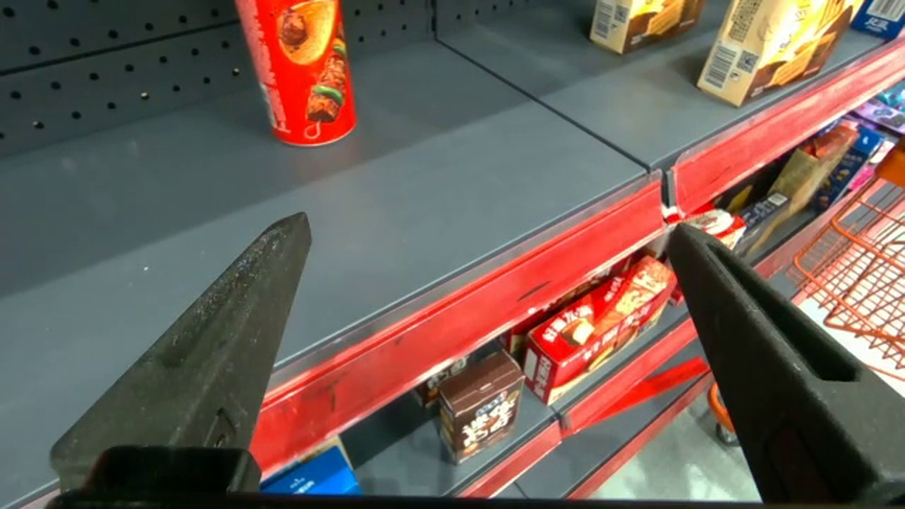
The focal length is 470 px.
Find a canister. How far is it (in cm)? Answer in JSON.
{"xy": [296, 71], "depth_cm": 30.5}
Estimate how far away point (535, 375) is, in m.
0.63
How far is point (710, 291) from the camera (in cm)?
10.5
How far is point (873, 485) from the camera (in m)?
0.06
